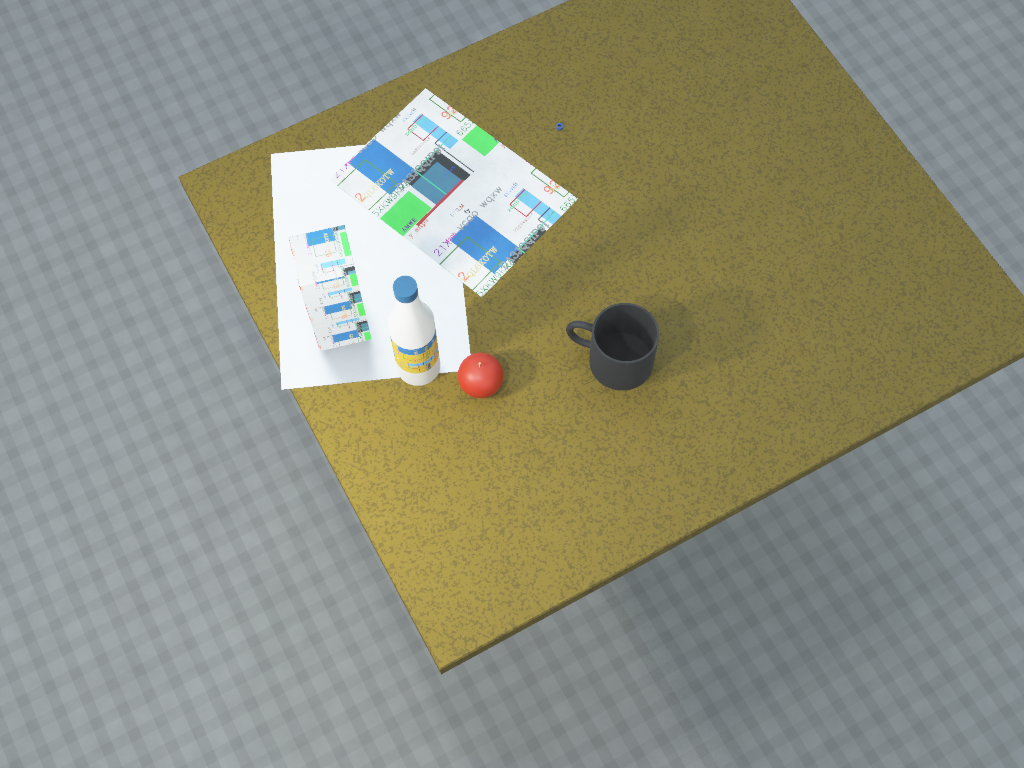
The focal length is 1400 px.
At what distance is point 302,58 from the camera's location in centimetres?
300.1

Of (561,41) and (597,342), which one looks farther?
(561,41)

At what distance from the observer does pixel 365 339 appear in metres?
1.924

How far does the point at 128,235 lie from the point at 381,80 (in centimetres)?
62.4

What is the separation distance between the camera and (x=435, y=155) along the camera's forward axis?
204.9cm

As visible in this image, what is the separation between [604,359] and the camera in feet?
5.992

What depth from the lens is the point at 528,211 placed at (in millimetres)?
2009

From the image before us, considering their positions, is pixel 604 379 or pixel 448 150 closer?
pixel 604 379

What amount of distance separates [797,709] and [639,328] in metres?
0.892

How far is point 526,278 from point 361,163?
30.7 cm

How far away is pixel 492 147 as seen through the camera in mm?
2054

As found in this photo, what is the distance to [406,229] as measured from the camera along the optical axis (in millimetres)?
1999

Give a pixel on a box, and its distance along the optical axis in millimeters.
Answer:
(330, 287), 1771 millimeters

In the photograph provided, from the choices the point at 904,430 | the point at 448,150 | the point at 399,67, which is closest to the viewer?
the point at 448,150

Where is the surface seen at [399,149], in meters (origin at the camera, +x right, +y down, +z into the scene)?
(-0.165, -0.345, 2.054)

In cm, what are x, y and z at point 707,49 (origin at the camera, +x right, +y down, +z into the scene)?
(29.7, -50.8, 212.2)

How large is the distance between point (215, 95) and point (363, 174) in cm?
106.0

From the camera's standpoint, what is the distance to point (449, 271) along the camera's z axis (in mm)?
1971
